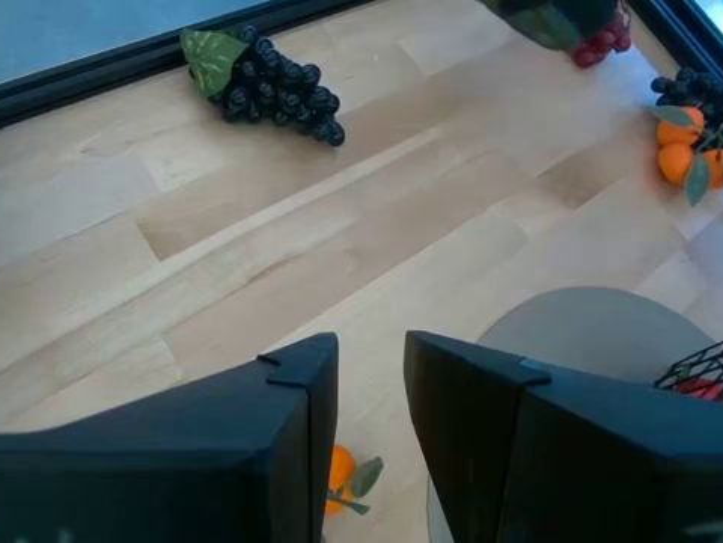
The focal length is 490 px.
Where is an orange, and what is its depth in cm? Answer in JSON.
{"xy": [674, 157], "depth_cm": 49.4}
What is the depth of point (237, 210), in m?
0.379
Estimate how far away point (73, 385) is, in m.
0.312
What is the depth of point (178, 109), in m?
0.392
